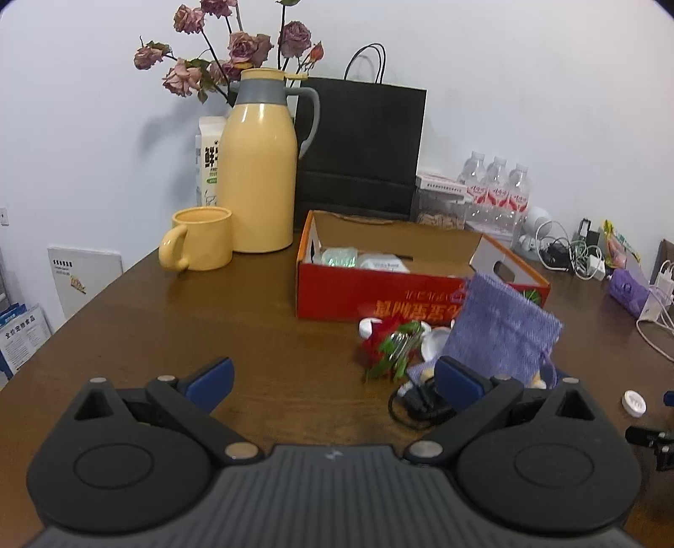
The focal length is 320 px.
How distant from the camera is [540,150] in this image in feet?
2.108

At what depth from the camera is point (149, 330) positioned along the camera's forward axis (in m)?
0.304

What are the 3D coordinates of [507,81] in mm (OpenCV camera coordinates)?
(427, -498, 575)

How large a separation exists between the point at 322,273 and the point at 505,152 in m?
0.632

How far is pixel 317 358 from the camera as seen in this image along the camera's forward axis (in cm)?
30.2

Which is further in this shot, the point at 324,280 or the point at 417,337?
the point at 324,280

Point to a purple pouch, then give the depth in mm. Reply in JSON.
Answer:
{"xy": [501, 333], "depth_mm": 231}

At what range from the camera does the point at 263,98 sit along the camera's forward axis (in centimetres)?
43.3

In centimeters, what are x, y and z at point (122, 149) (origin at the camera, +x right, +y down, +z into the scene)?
(-60.1, -37.5, 68.5)

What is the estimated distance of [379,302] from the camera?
1.147 feet

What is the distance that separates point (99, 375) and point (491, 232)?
711 millimetres

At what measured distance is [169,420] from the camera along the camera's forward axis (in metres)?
0.072

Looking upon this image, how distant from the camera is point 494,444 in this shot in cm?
5.6

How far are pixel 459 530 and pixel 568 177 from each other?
3.113 ft

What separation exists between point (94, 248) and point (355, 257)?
3.052 feet

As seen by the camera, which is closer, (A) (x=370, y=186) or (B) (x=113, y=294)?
(B) (x=113, y=294)

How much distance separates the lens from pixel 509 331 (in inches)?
8.86
